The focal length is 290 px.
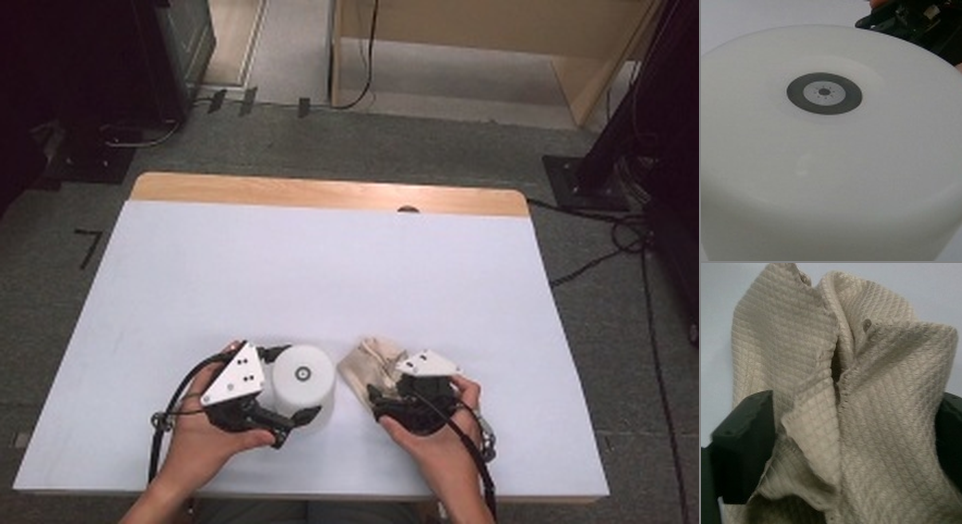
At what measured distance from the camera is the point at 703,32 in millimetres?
357

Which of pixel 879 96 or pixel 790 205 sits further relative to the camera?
pixel 879 96

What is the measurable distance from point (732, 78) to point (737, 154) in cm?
2.5

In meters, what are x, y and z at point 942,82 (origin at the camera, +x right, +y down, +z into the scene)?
(0.027, -0.012, 0.078)

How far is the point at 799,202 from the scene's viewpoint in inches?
1.93

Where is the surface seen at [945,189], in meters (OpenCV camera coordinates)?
(0.020, 0.010, 0.055)

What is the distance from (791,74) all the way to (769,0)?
0.434 metres

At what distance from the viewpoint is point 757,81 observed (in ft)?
0.232

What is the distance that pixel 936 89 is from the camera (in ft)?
0.247

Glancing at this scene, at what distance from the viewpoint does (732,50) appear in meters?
0.080

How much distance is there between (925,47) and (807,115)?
0.496 ft

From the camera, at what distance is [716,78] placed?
0.070m

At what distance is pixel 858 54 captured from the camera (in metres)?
0.084

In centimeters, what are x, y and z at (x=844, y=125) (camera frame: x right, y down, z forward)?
(0.3, -0.1, 6.3)

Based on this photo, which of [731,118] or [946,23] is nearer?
[731,118]

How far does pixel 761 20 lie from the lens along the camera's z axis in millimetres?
396

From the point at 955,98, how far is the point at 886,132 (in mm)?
22

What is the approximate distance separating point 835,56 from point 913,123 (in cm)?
3.0

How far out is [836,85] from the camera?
73 mm

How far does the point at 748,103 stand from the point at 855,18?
15.52 inches

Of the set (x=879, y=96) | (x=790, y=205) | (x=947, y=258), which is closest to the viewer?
(x=790, y=205)

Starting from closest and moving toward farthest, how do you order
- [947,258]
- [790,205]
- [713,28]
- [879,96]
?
[790,205] → [879,96] → [947,258] → [713,28]

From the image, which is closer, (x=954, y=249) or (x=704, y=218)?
(x=704, y=218)
